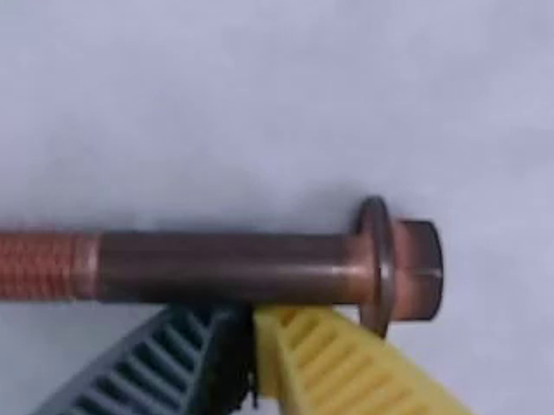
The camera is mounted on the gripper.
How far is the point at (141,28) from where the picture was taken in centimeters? 9.8 cm
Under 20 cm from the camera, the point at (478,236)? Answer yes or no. yes
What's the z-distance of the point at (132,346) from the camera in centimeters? 10.6 cm
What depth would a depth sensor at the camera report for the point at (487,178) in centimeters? 11.8 cm
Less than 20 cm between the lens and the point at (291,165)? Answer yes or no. yes
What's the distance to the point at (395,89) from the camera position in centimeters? 10.7 cm
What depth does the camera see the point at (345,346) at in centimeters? 10.9 cm
